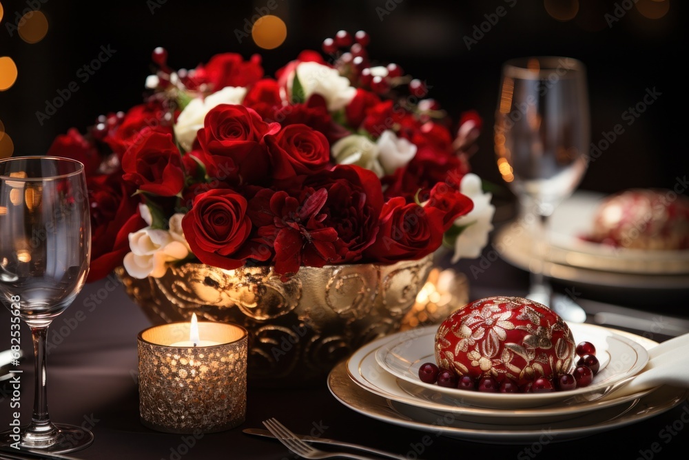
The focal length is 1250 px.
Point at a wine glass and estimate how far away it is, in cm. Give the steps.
Pixel: (542, 143)
Opposite edges: (540, 301), (544, 56)
Size in the image = √((544 - 540)² + (301 - 56)²) = 245 px
Physical size ≈ 23.0 cm
Depth = focal length × physical size / size in the image = 1250 × 23.0 / 245 = 117.3 cm
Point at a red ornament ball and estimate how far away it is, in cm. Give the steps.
Pixel: (505, 341)
Opposite edges: (436, 336), (575, 345)
Size in the image = √((575 - 436)² + (345 - 336)²) = 139 px
Physical size ≈ 10.0 cm
Depth = focal length × physical size / size in the image = 1250 × 10.0 / 139 = 89.9 cm
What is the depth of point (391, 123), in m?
1.059
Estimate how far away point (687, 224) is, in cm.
126.9
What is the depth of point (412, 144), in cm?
106.3
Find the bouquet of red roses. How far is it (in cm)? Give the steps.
Pixel: (280, 169)
Opposite edges: (52, 152), (466, 162)
Size in the image = √((466 - 52)² + (162 - 152)²) = 414 px
Physical size ≈ 32.4 cm
Depth = focal length × physical size / size in the image = 1250 × 32.4 / 414 = 97.8 cm
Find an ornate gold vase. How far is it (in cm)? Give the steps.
Pixel: (287, 310)
Opposite edges: (130, 296), (406, 313)
Size in the image = √((406 - 130)² + (313 - 296)²) = 277 px
Physical size ≈ 21.6 cm
Depth = focal length × physical size / size in the image = 1250 × 21.6 / 277 = 97.5 cm
